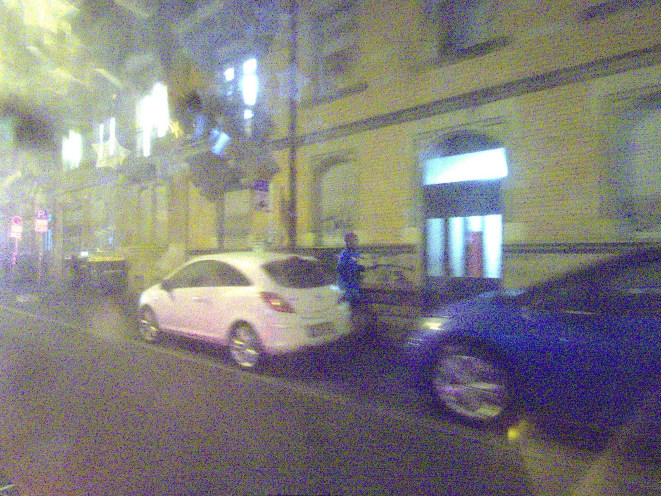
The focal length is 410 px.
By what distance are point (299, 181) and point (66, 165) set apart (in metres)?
15.7

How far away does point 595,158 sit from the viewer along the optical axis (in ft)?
21.2

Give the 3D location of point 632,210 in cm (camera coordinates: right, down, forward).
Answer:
(439, -54, 639)

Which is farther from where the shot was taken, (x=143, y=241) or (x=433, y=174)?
(x=143, y=241)

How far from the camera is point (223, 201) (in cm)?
1179

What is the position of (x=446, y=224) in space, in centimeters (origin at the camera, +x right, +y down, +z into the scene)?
(219, -44, 803)

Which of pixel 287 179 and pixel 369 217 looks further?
pixel 287 179

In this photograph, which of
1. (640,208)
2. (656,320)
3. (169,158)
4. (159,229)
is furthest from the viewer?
(159,229)

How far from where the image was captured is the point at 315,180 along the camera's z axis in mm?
9737

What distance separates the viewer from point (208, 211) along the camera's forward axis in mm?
11954

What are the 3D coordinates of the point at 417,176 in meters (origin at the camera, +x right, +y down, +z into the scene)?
(1.68, -1.35, 8.15)

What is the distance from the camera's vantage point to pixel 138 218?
48.0 feet

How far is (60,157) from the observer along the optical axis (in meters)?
19.6

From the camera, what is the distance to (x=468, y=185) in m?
7.76

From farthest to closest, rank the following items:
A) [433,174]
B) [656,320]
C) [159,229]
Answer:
[159,229], [433,174], [656,320]

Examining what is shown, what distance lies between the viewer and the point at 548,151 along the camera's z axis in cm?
686

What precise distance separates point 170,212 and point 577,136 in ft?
36.6

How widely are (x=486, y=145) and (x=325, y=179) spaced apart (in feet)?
11.9

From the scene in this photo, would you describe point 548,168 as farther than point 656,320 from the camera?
Yes

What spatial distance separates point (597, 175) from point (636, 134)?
760 mm

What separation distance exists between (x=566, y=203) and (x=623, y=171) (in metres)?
0.83

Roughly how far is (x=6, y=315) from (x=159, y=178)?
5.64 metres

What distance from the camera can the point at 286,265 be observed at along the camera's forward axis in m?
5.16
